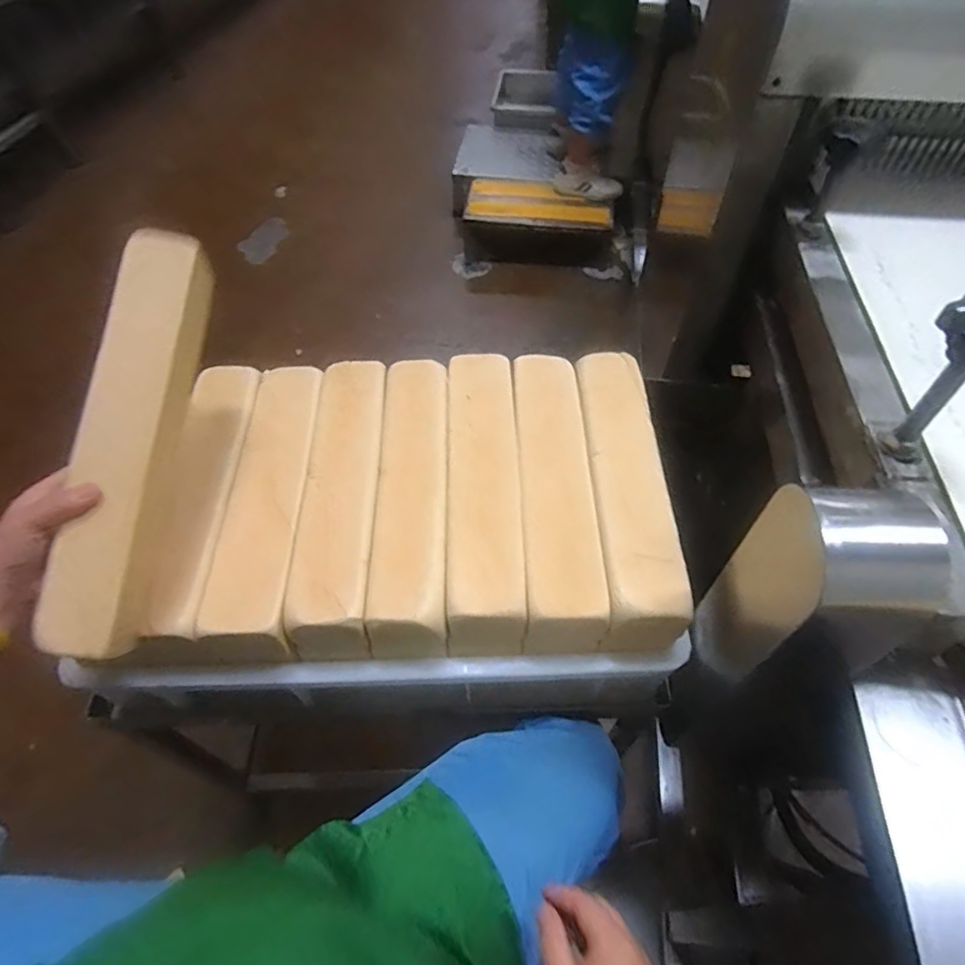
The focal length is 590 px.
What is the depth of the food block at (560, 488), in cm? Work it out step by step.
Edge pixels: (557, 357), (568, 653)
Actual span: about 33.2 cm
Span in pixels = sqrt((568 - 557)^2 + (653 - 357)^2) = 296 px
Distance = focal length * actual span / span in pixels = 590 * 33.2 / 296 = 66.2 cm
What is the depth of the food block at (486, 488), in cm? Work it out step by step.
Edge pixels: (487, 355), (486, 657)
Actual span: about 33.7 cm
Span in pixels = sqrt((487 - 486)^2 + (657 - 355)^2) = 302 px
Distance = focal length * actual span / span in pixels = 590 * 33.7 / 302 = 65.8 cm
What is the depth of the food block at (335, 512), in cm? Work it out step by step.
Edge pixels: (342, 361), (325, 660)
Actual span: about 33.3 cm
Span in pixels = sqrt((342 - 325)^2 + (660 - 361)^2) = 299 px
Distance = focal length * actual span / span in pixels = 590 * 33.3 / 299 = 65.7 cm
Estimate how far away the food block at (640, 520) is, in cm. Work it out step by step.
Edge pixels: (620, 353), (651, 652)
Actual span: about 33.5 cm
Span in pixels = sqrt((651 - 620)^2 + (652 - 353)^2) = 301 px
Distance = focal length * actual span / span in pixels = 590 * 33.5 / 301 = 65.7 cm
